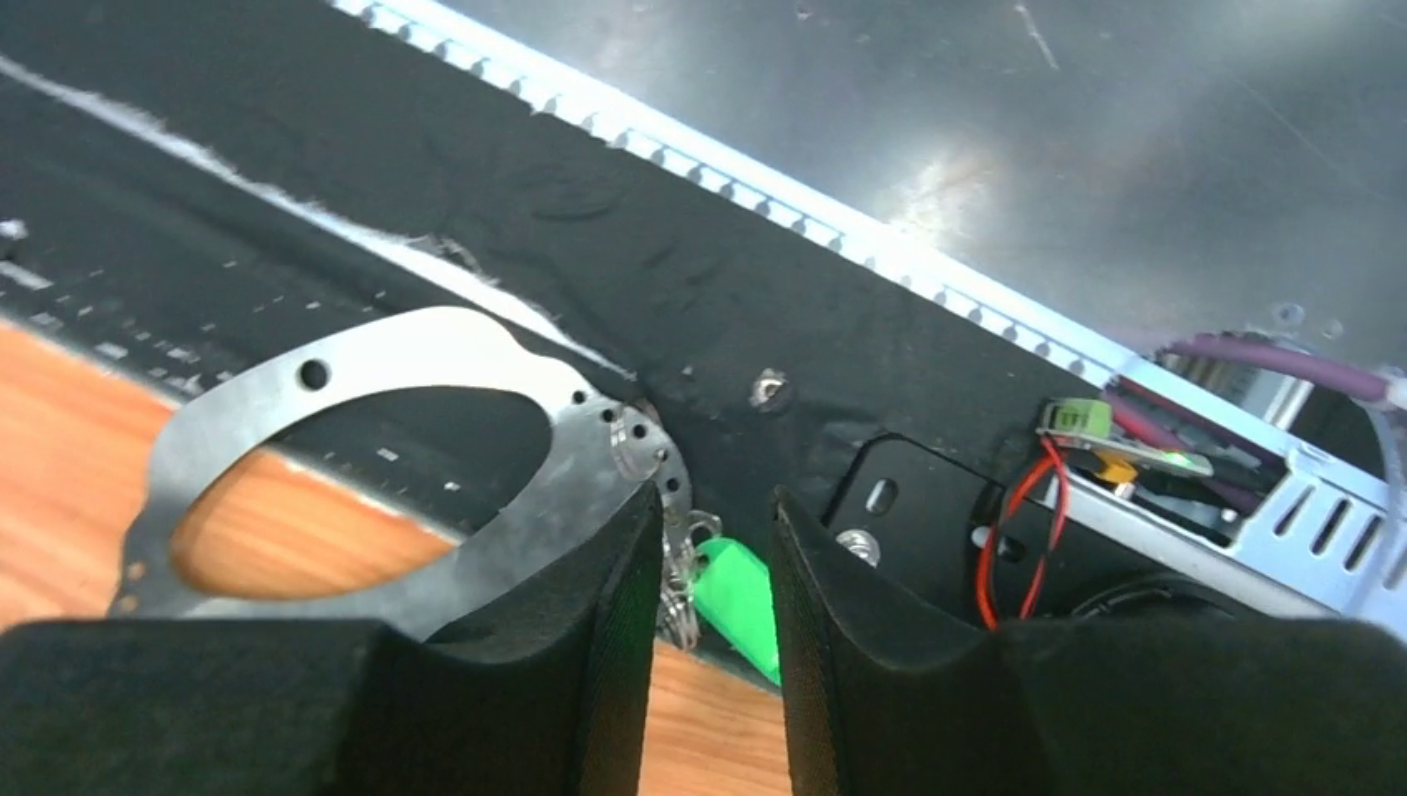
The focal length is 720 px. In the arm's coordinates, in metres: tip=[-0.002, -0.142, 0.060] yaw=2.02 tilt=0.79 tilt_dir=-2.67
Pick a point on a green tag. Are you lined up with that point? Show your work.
Green tag: pixel (730, 587)
Where the gripper would land if lowered vertically: (720, 456)
Gap right in the image ≈ 0.004 m
Gap up in the image ≈ -0.038 m
Image right, in the arm's axes = (cos(yaw), sin(yaw)) = (cos(2.02), sin(2.02)) = (-0.434, 0.901)
Image up, in the arm's axes = (-sin(yaw), cos(yaw)) = (-0.901, -0.434)
Move = gap right × image right + gap up × image up = 0.004 × (-0.434, 0.901) + (-0.038) × (-0.901, -0.434) = (0.033, 0.020) m
Target = tip + move = (-0.002, -0.142) + (0.033, 0.020) = (0.031, -0.122) m
Length of the move = √(0.033² + 0.020²) = 0.039 m
Lined up (within 0.02 m)? 0.039 ≥ 0.02, so no
